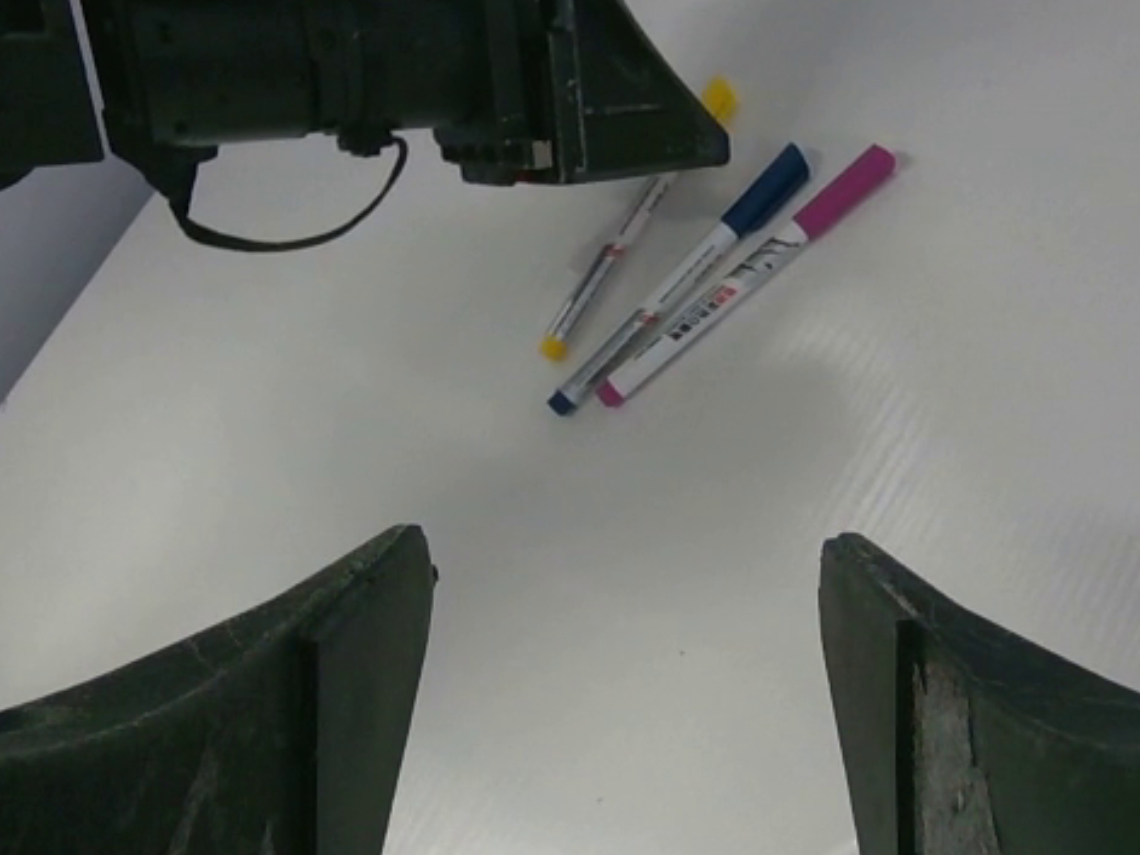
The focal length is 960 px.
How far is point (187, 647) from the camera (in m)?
0.094
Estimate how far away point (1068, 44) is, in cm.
34.1
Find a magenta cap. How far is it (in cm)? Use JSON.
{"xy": [872, 170], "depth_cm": 34.9}
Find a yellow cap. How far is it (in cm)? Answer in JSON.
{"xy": [722, 93], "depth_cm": 40.8}
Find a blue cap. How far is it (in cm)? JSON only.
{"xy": [785, 173], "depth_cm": 36.8}
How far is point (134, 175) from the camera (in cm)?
70.0
